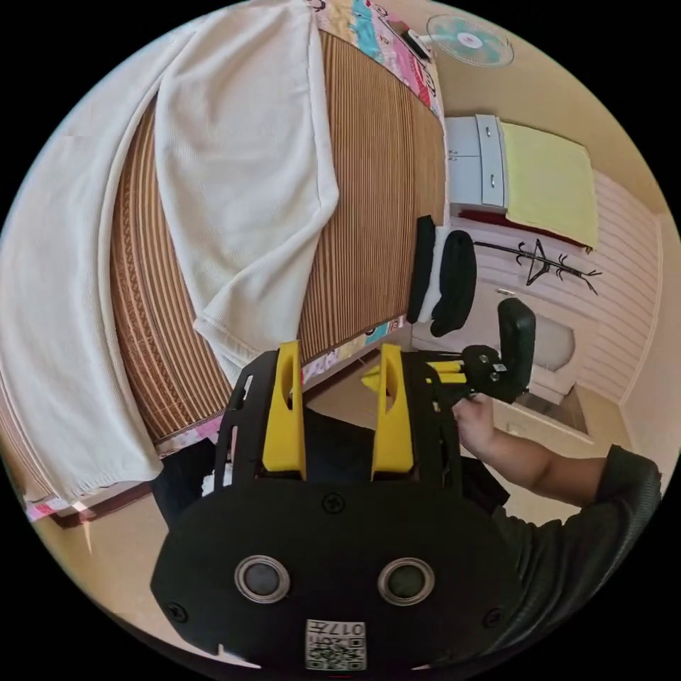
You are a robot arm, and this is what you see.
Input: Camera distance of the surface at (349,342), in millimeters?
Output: 626 millimeters.
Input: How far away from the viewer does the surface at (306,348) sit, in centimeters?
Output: 47.7 centimeters.
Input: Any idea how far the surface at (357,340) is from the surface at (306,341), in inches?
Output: 8.9 inches.
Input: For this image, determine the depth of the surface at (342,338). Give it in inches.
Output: 23.4 inches.
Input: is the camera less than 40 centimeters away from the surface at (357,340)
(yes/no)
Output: No.
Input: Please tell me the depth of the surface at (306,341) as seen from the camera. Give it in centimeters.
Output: 47.9 centimeters.
